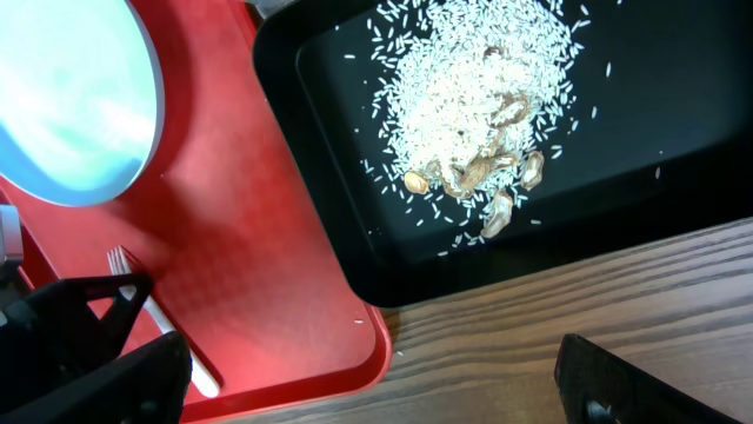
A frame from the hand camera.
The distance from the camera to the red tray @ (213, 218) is 29.5 centimetres.
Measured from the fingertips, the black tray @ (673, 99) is 22.8 centimetres away.
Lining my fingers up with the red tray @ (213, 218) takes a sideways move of 12.5 centimetres left.
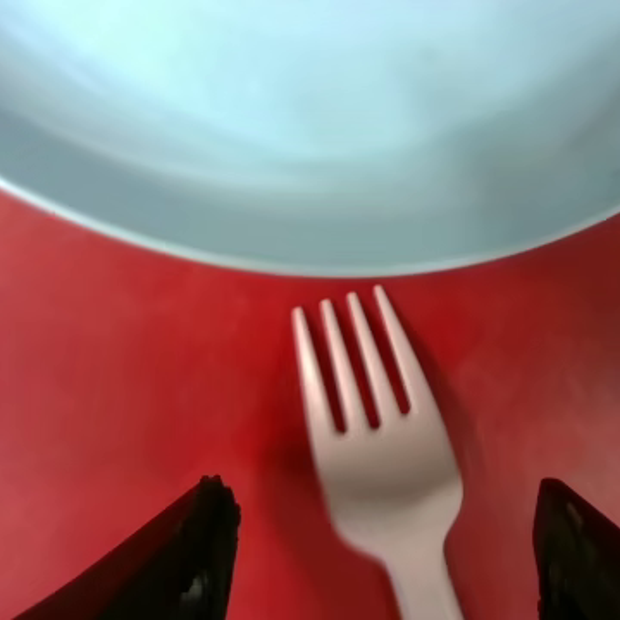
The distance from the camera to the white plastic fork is 11.0 centimetres.
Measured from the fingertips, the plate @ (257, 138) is 6.7 centimetres away.
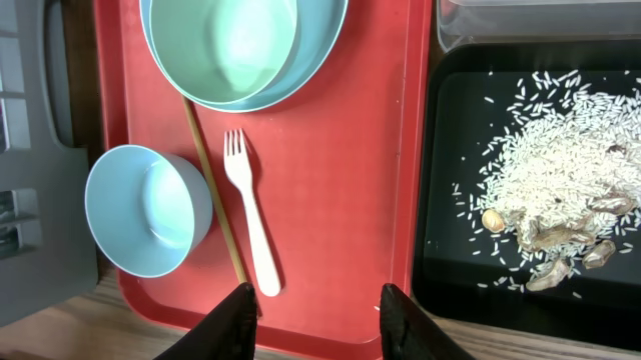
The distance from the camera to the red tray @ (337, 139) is 27.2 centimetres.
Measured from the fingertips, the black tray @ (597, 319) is 25.1 centimetres away.
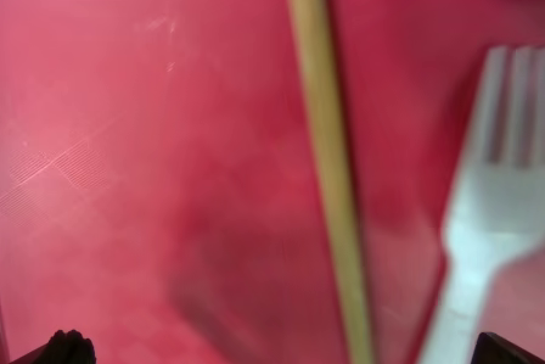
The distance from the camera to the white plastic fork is 9.6 centimetres.
